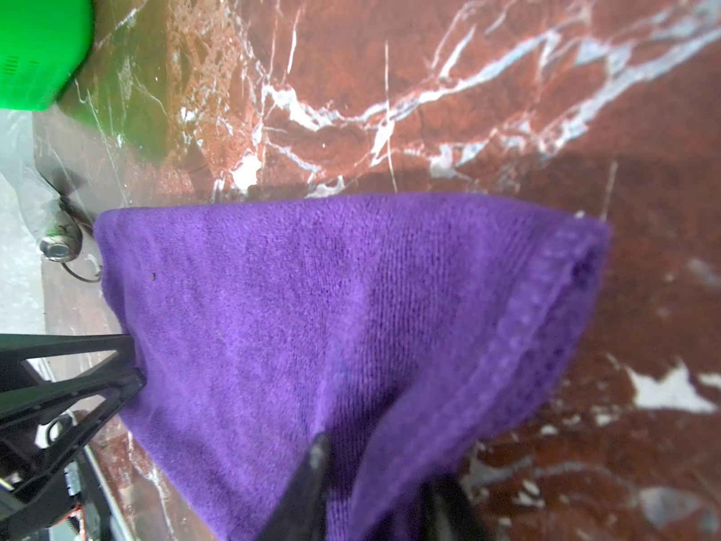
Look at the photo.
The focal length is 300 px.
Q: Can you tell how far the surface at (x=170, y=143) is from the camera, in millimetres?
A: 190 mm
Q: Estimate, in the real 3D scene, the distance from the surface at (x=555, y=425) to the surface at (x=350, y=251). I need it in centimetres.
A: 6.9 cm
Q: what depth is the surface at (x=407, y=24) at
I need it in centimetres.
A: 9.0 cm
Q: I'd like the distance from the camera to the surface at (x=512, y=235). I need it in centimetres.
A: 6.8 cm
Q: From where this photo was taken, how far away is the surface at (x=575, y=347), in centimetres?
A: 6.9 cm
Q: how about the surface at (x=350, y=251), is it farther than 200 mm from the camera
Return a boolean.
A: False
